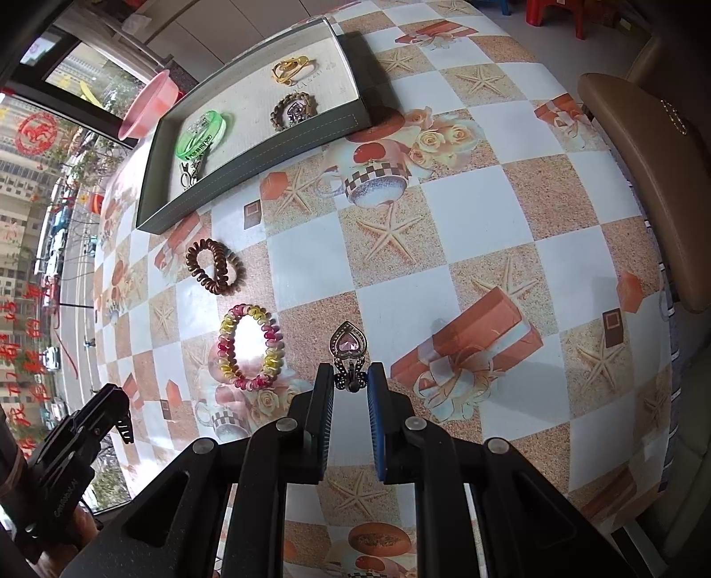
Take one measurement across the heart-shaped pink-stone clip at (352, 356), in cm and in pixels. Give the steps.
Real size ≈ 1.6 cm
Opposite edges: (332, 356), (366, 357)
Apparent size = √((366 − 332)² + (357 − 356)²) = 34 px
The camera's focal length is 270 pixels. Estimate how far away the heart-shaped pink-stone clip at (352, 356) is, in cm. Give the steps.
Distance = focal length × real size ÷ apparent size = 270 × 1.6 ÷ 34 = 12.7 cm
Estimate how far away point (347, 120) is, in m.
0.186
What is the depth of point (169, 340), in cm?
25.9
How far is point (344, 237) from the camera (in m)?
0.199
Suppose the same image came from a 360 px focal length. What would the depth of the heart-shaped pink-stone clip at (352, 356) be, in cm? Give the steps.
Distance = focal length × real size ÷ apparent size = 360 × 1.6 ÷ 34 = 16.9 cm
